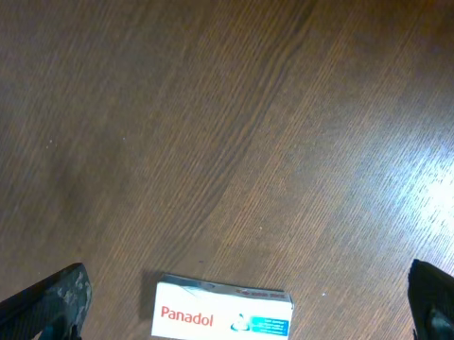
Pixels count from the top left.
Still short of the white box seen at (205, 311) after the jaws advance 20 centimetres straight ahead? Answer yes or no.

no

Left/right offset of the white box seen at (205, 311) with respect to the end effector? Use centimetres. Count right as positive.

-2.9

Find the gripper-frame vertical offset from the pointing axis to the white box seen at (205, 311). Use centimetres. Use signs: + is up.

-15.4

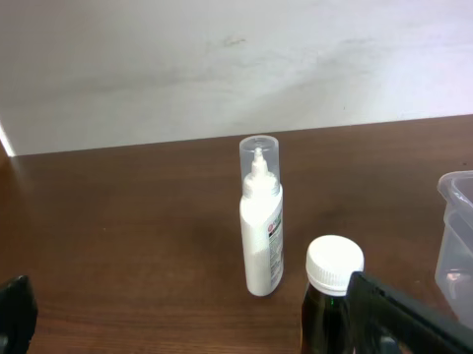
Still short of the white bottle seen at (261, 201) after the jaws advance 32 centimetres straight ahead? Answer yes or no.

no

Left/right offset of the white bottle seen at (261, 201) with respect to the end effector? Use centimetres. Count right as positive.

5.3

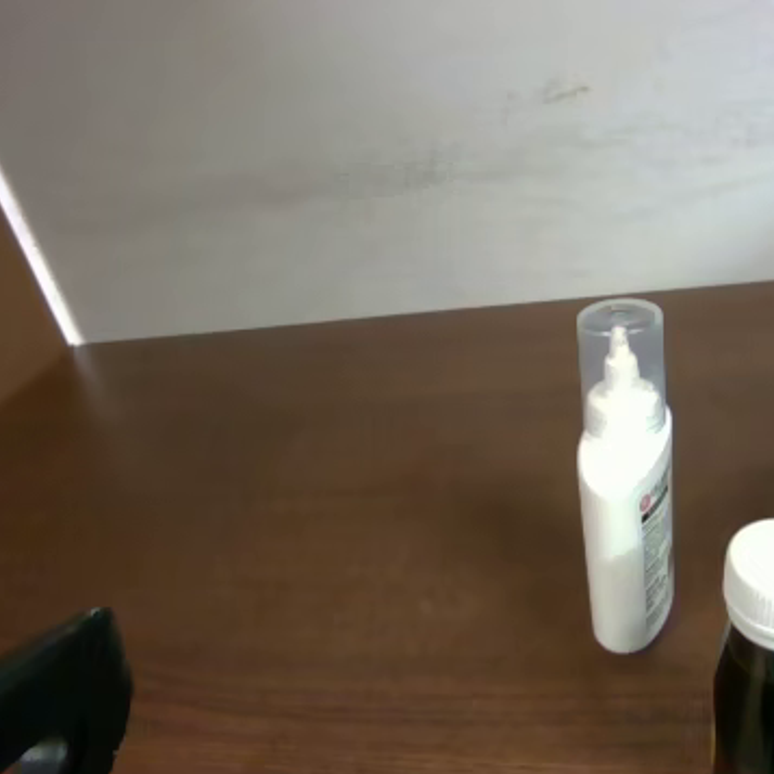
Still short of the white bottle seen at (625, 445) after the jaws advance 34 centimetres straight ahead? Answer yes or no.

no

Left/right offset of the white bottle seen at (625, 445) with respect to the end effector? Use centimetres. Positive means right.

5.3

